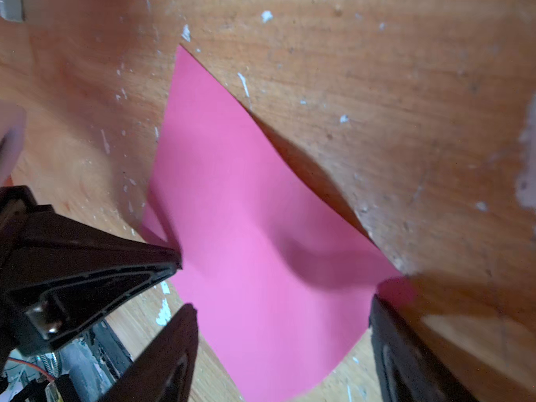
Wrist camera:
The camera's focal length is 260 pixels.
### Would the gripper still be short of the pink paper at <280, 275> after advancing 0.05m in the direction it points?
no

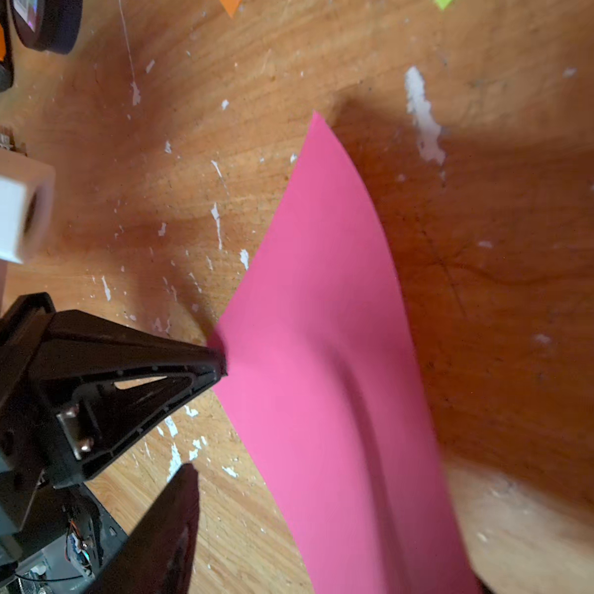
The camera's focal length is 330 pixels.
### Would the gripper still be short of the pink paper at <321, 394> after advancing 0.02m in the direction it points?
yes

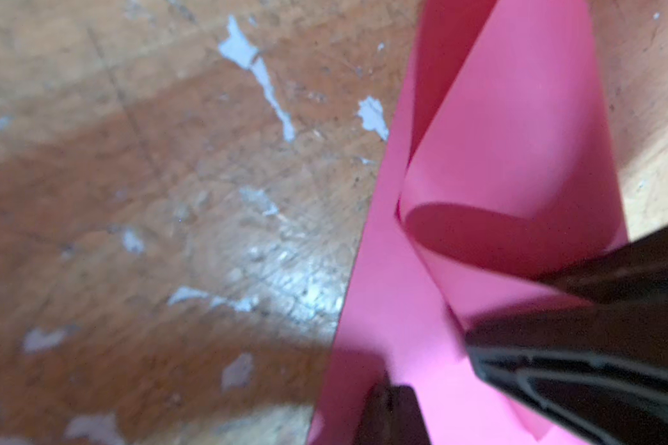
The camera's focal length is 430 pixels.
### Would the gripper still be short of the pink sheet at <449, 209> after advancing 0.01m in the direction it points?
yes

